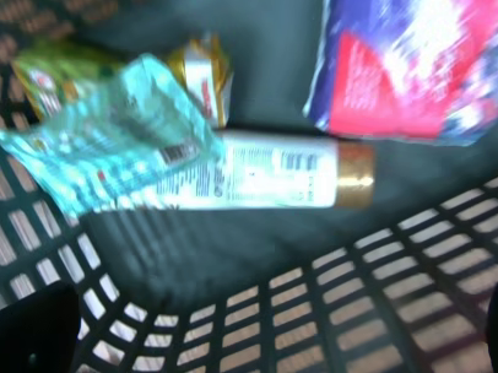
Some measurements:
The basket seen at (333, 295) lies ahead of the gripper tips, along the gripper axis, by 12.9 centimetres.
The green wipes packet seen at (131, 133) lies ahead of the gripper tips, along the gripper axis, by 16.9 centimetres.
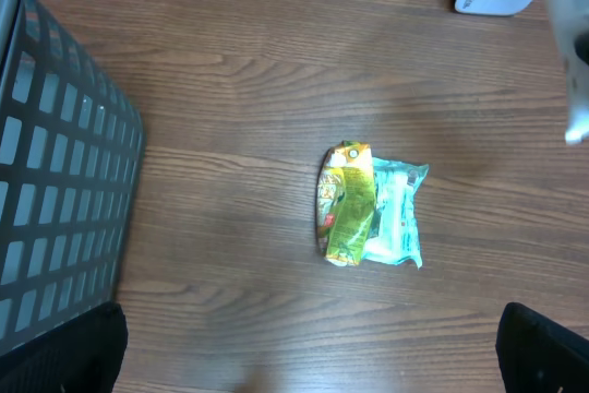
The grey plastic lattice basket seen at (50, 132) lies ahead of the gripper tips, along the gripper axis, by 15.4 centimetres.
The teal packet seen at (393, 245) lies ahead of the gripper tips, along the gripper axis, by 26.6 centimetres.
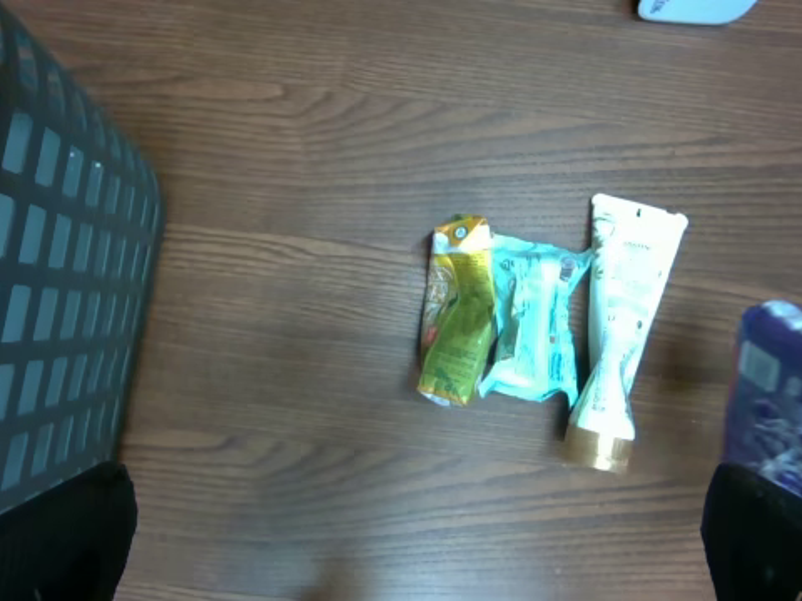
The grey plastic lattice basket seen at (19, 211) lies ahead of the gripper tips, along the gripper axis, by 15.2 centimetres.
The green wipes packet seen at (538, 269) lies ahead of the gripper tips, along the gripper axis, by 30.2 centimetres.
